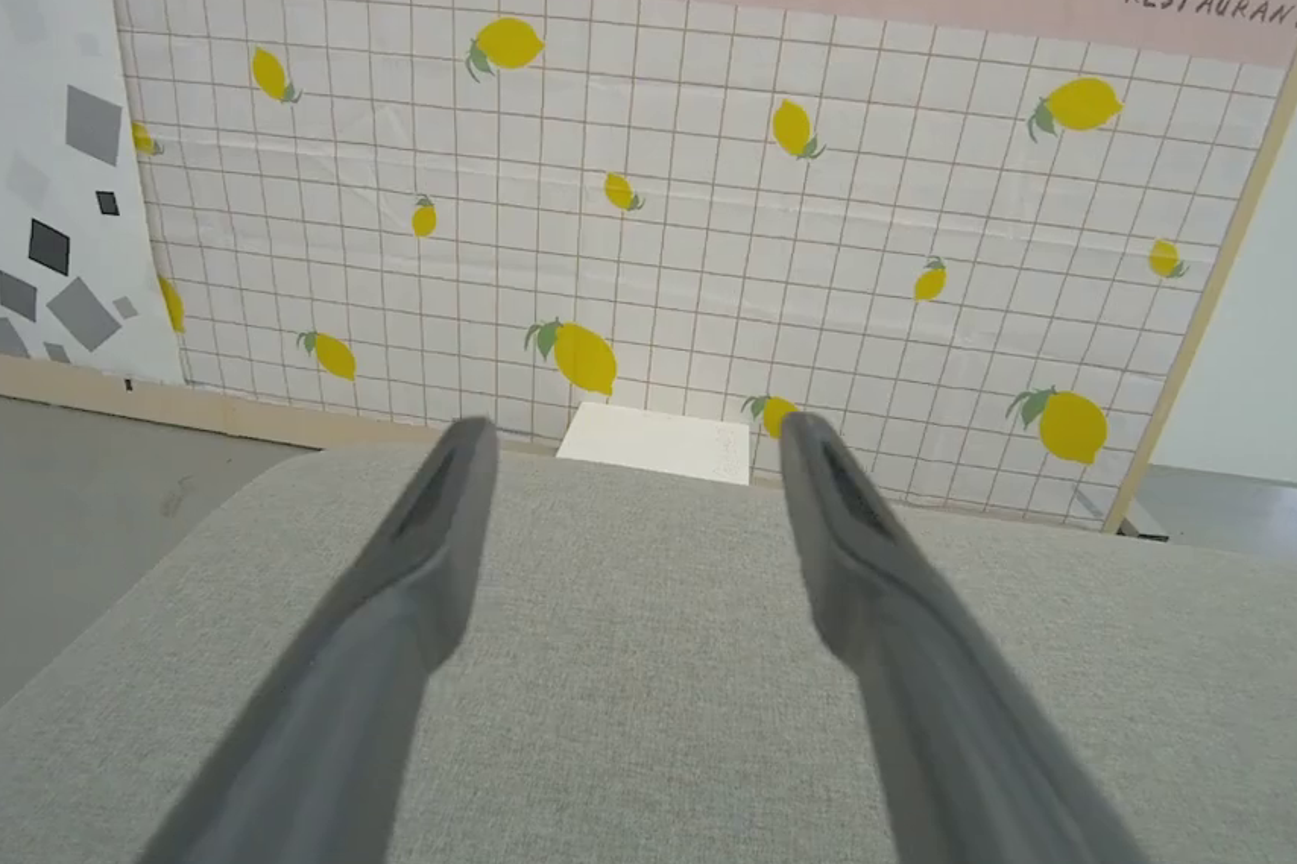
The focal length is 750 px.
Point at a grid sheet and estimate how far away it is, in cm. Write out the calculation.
Pixel: (643, 227)
Edge pixels: (141, 160), (1196, 299)
Apparent size = √((1196 - 141)² + (299 - 160)²) = 1064 px
Actual size ≈ 122.1 cm
Distance from the camera = focal length · actual size / apparent size = 750 · 122.1 / 1064 = 86.1 cm
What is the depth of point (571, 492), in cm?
40.8
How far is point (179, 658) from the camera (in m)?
0.30
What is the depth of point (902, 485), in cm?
92.9
